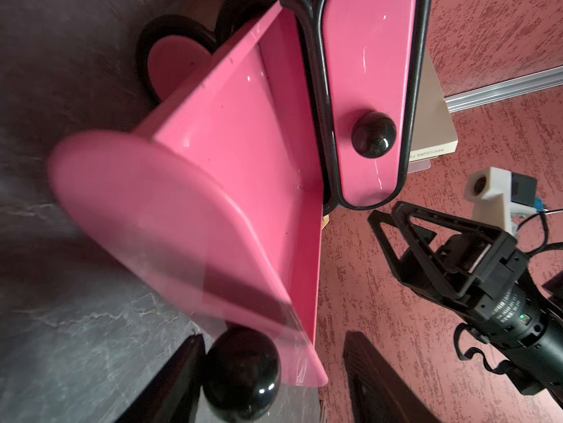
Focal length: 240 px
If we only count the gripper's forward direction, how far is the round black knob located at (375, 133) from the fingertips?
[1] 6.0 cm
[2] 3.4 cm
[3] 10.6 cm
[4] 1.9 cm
3
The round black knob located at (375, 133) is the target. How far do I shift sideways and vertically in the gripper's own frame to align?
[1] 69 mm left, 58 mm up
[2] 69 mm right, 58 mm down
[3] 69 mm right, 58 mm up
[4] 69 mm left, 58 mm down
3
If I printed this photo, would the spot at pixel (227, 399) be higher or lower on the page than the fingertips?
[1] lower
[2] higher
1
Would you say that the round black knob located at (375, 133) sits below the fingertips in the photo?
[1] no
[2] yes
1
